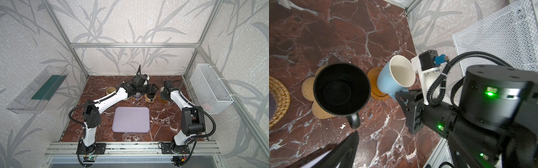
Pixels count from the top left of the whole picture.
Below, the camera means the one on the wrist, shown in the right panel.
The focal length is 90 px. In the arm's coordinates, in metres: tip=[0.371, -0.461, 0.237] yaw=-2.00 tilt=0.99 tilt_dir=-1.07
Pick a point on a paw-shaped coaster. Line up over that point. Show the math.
Paw-shaped coaster: pixel (307, 88)
Going straight down, the gripper lands at: (357, 125)
Error right in the picture ≈ -0.086 m
Error up in the picture ≈ 0.071 m
Picture right, in the arm's axes = (cos(yaw), sin(yaw)) = (cos(-2.00), sin(-2.00)) = (-0.416, -0.909)
Picture up, in the arm's axes = (-sin(yaw), cos(yaw)) = (0.909, -0.416)
Move = error right · picture right + error up · picture up = -0.086 · (-0.416, -0.909) + 0.071 · (0.909, -0.416) = (0.100, 0.049) m
Goal = tip + move = (0.371, -0.461) + (0.100, 0.049) = (0.471, -0.412) m
Distance to move = √(0.100² + 0.049²) = 0.111 m
Already lined up (within 0.02 m)? 0.111 ≥ 0.02, so no
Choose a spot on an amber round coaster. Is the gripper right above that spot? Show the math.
Amber round coaster: pixel (375, 85)
Going straight down, the gripper lands at: (357, 125)
Error right in the picture ≈ 0.069 m
Error up in the picture ≈ 0.102 m
Picture right, in the arm's axes = (cos(yaw), sin(yaw)) = (cos(-2.00), sin(-2.00)) = (-0.416, -0.909)
Picture up, in the arm's axes = (-sin(yaw), cos(yaw)) = (0.909, -0.416)
Move = error right · picture right + error up · picture up = 0.069 · (-0.416, -0.909) + 0.102 · (0.909, -0.416) = (0.064, -0.105) m
Goal = tip + move = (0.371, -0.461) + (0.064, -0.105) = (0.435, -0.566) m
Distance to move = √(0.064² + (-0.105)²) = 0.123 m
Lined up (within 0.02 m)? 0.123 ≥ 0.02, so no
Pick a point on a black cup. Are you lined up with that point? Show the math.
Black cup: pixel (341, 88)
Going straight down, the gripper lands at: (357, 125)
Error right in the picture ≈ -0.023 m
Error up in the picture ≈ 0.080 m
Picture right, in the arm's axes = (cos(yaw), sin(yaw)) = (cos(-2.00), sin(-2.00)) = (-0.416, -0.909)
Picture up, in the arm's axes = (-sin(yaw), cos(yaw)) = (0.909, -0.416)
Move = error right · picture right + error up · picture up = -0.023 · (-0.416, -0.909) + 0.080 · (0.909, -0.416) = (0.082, -0.012) m
Goal = tip + move = (0.371, -0.461) + (0.082, -0.012) = (0.453, -0.473) m
Distance to move = √(0.082² + (-0.012)²) = 0.083 m
Lined up (within 0.02 m)? 0.083 ≥ 0.02, so no
